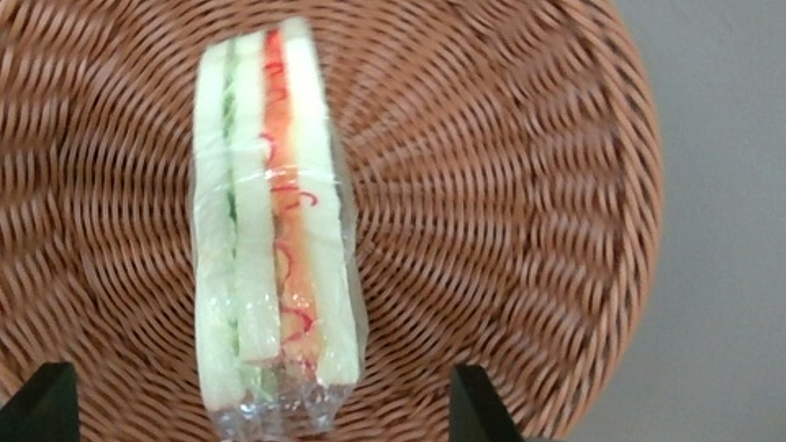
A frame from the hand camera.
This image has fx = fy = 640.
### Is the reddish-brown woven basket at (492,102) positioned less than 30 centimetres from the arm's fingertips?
yes

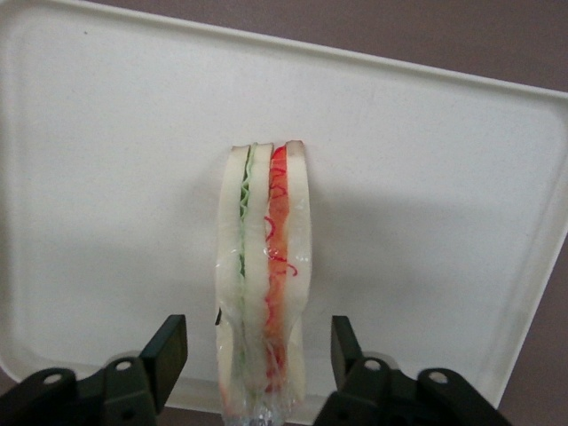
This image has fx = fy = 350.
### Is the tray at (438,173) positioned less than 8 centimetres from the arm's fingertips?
no

